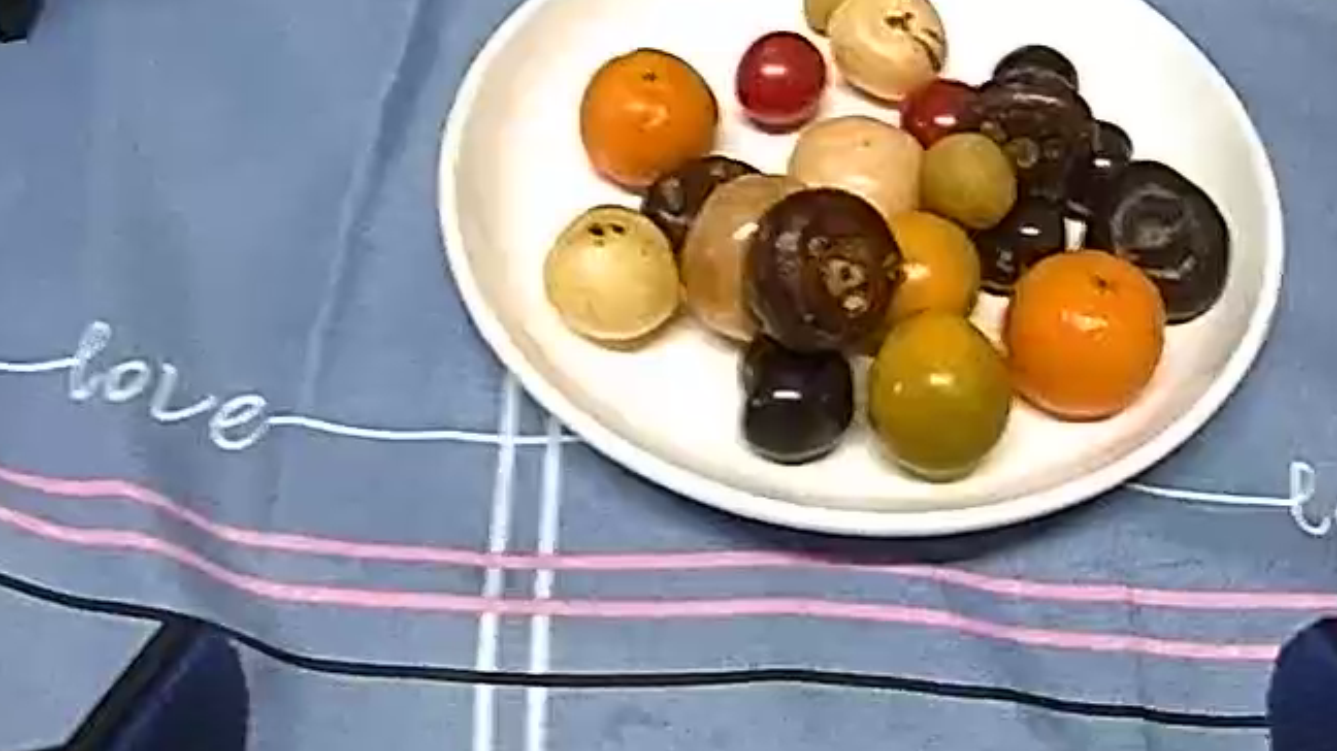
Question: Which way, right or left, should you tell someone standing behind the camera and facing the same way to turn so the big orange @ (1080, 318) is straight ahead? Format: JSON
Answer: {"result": "right"}

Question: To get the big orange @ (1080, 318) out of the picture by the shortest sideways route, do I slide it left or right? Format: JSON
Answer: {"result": "right"}

